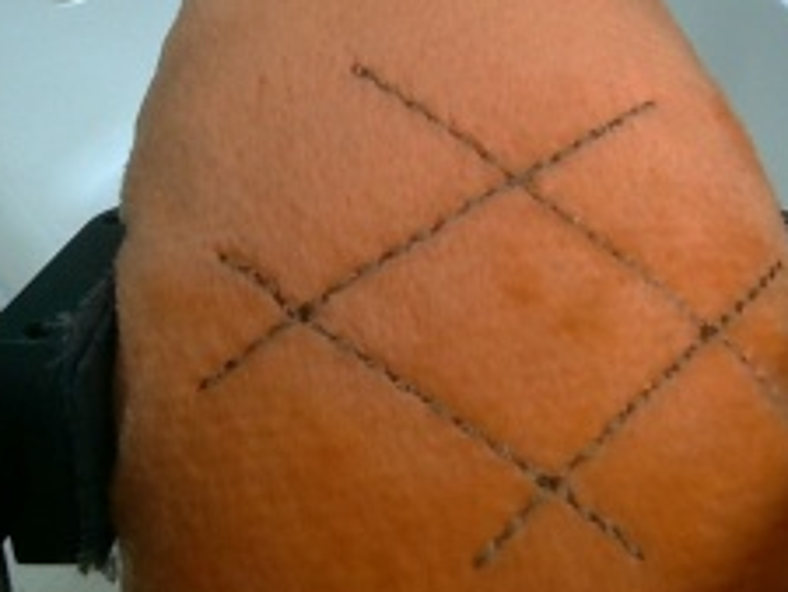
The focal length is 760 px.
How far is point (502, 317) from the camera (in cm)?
6.0
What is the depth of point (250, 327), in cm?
6.2
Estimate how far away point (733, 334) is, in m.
0.06
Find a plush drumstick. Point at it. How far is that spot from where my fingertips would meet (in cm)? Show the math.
Where the fingertips would meet: at (439, 247), depth ~ 11.4 cm
Plush drumstick: at (474, 285), depth ~ 6.1 cm
Forward = object depth - fingertip depth = 6.1 - 11.4 = -5.3 cm
Right of the fingertips ~ -0.2 cm
Down from the fingertips ~ 0.0 cm
Distance = sqrt(forward**2 + right**2 + down**2) = sqrt((-5.3)**2 + (-0.2)**2 + 0.0**2) = 5.3 cm
